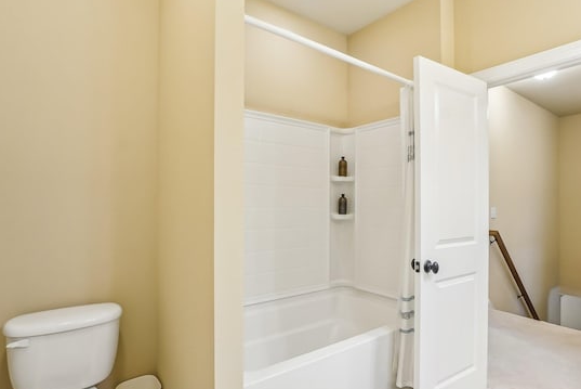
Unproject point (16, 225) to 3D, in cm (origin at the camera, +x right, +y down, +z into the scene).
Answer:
(-131, 15, 153)

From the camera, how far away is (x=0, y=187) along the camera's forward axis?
150 cm

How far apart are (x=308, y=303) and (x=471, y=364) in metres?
1.17

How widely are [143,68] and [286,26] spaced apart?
123cm

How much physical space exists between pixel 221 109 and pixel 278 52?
1545 millimetres

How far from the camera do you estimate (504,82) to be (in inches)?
82.3

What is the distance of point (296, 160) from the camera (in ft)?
8.38

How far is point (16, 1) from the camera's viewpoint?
5.12 ft

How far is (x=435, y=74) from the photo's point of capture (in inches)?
72.3

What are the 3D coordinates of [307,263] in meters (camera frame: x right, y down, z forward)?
(0.14, 0.57, 2.61)

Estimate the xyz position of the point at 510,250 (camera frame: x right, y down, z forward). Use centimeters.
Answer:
(268, 69, 384)

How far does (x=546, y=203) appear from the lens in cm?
468

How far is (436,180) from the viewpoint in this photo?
1.81 meters

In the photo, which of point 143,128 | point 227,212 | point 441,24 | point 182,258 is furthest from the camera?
point 441,24

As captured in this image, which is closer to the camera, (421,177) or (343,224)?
(421,177)

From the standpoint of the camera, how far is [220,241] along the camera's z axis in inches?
47.5

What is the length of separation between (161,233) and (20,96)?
94 centimetres

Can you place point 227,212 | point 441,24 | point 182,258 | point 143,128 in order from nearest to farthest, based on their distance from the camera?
1. point 227,212
2. point 182,258
3. point 143,128
4. point 441,24

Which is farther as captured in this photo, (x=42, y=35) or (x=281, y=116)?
(x=281, y=116)

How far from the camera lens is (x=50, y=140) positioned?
1.62 m

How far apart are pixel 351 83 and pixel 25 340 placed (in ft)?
9.32

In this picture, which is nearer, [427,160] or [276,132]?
[427,160]

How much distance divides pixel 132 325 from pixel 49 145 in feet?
3.51
